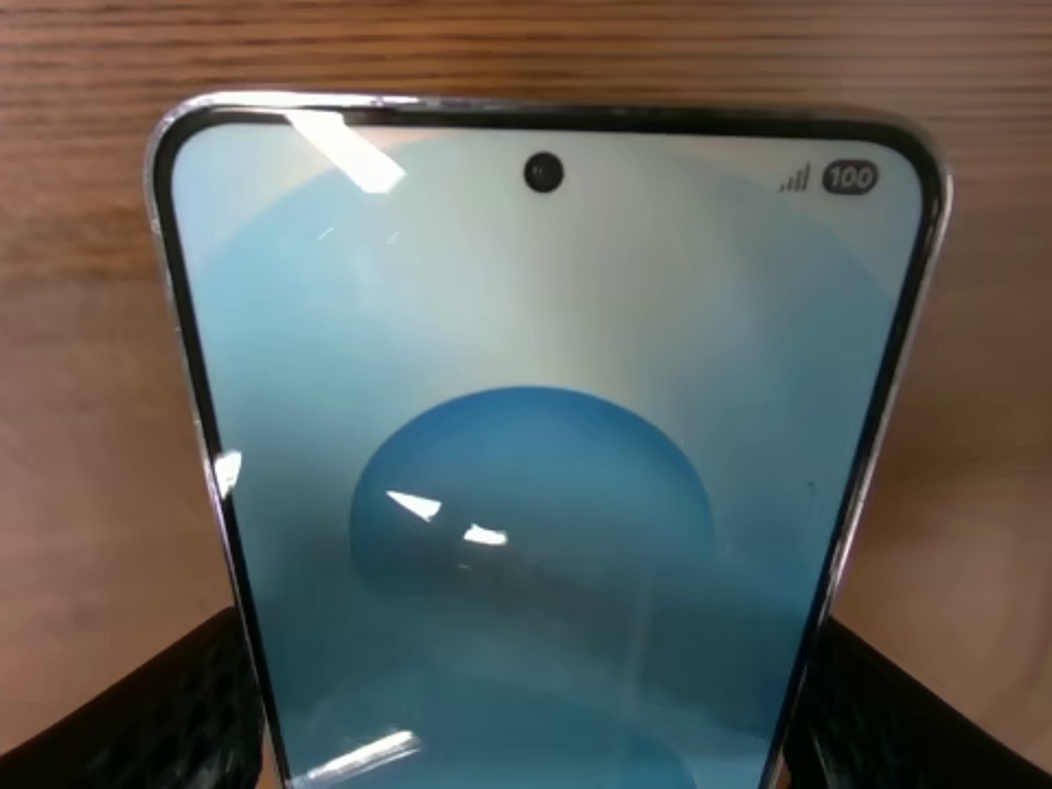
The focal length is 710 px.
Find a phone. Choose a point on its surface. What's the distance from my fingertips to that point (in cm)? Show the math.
Where the fingertips would meet: at (520, 648), depth ≈ 9.5 cm
Phone: at (549, 314), depth ≈ 6.7 cm
Ahead = object depth - fingertip depth = 6.7 - 9.5 = -2.8 cm
Right of the fingertips ≈ 0.3 cm
Down from the fingertips ≈ -4.2 cm
Straight-line distance = √(ahead² + right² + down²) = √((-2.8)² + 0.3² + (-4.2)²) = 5.1 cm
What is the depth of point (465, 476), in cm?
7.6
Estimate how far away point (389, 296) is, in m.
0.07
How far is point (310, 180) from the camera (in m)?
0.06
